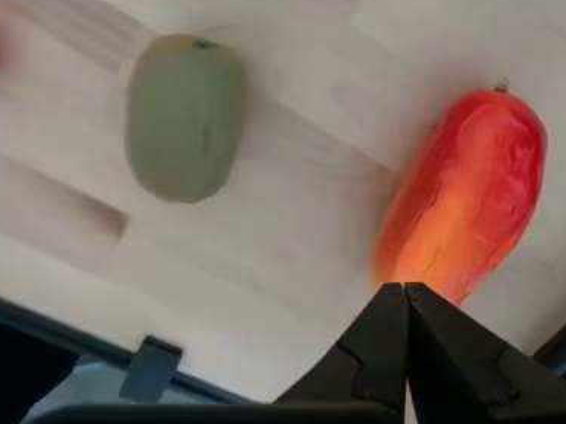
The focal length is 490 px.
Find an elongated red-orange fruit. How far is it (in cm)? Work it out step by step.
Pixel: (464, 202)
Edge pixels: (409, 168), (524, 228)
Size in the image = √((524 - 409)² + (228 - 168)²) = 130 px
True size ≈ 5.6 cm
Depth = focal length × true size / size in the image = 490 × 5.6 / 130 = 21.1 cm
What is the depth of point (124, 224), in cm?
26.0
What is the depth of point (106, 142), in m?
0.238
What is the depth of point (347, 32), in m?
0.216
